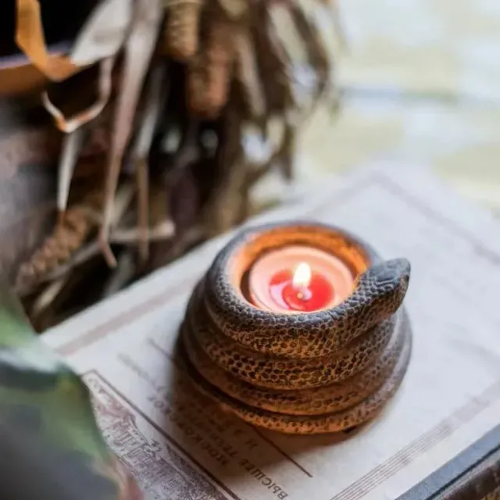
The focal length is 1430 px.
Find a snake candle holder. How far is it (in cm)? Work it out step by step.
Location: (299, 328)
Edges: (182, 328), (410, 328)
Size in the image = 410 - 182 = 228 px
Actual size ≈ 8.1 cm
Distance from the camera = focal length * actual size / size in the image = 1430 * 8.1 / 228 = 50.8 cm
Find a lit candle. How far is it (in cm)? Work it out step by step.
Location: (299, 280)
Edges: (248, 282), (353, 278)
Size in the image = sqrt((353 - 248)^2 + (282 - 278)^2) = 105 px
Actual size ≈ 3.9 cm
Distance from the camera = focal length * actual size / size in the image = 1430 * 3.9 / 105 = 53.1 cm
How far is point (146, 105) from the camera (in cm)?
64.1
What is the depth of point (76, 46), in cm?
58.6
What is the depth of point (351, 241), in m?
0.54
